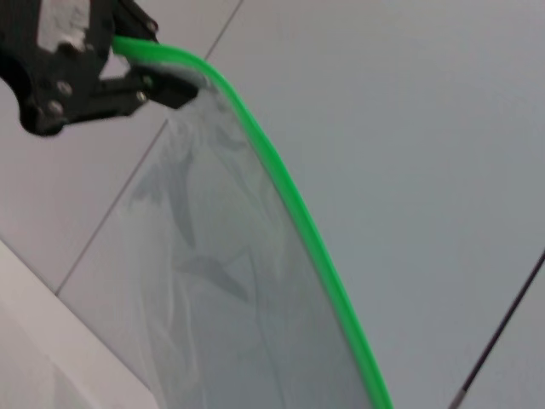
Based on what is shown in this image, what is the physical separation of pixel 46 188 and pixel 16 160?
0.078m

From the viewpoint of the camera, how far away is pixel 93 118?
21.3 centimetres

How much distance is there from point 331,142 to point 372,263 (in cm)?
12.4

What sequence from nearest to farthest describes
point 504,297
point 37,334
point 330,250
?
1. point 504,297
2. point 330,250
3. point 37,334

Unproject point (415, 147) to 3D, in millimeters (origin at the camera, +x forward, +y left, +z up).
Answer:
(449, -119, 50)

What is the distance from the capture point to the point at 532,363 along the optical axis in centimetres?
35.6

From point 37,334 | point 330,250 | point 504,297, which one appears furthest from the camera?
point 37,334

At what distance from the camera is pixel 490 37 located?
0.448 meters

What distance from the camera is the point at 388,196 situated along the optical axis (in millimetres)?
446

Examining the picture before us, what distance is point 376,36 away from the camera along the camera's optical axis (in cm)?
49.9

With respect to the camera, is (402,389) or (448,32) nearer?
(402,389)

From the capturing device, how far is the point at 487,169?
416 millimetres

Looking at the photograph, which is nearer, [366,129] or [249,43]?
[366,129]

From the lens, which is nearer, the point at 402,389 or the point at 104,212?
the point at 402,389

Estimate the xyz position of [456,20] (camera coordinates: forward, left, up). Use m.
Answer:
(0.467, -0.160, 0.166)

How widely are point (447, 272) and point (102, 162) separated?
1.309 ft

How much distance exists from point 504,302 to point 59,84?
1.077 ft

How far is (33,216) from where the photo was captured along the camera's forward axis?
24.66 inches

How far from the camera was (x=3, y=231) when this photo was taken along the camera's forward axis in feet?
2.116

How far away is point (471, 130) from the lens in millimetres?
431

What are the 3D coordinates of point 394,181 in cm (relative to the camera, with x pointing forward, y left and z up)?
(44.8, -10.1, 2.1)

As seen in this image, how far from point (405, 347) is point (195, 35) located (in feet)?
1.358

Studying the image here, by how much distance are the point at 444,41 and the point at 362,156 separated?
12.5 centimetres
